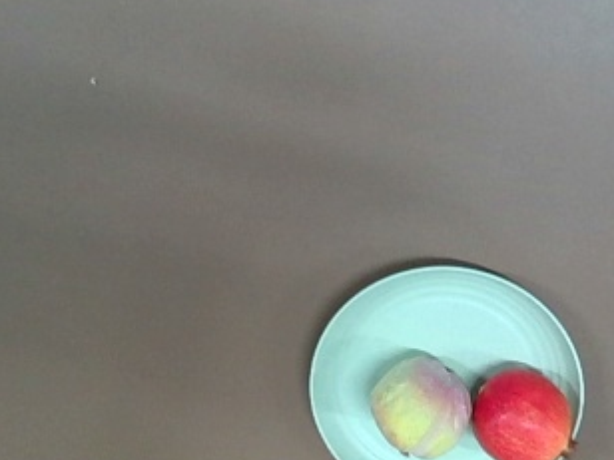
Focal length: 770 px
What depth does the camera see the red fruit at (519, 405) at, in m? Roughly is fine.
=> 0.59 metres.
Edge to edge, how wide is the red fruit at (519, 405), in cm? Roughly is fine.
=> 8 centimetres.
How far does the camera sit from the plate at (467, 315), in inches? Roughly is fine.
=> 25 inches.
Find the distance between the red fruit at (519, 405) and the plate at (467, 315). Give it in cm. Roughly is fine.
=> 8 centimetres.
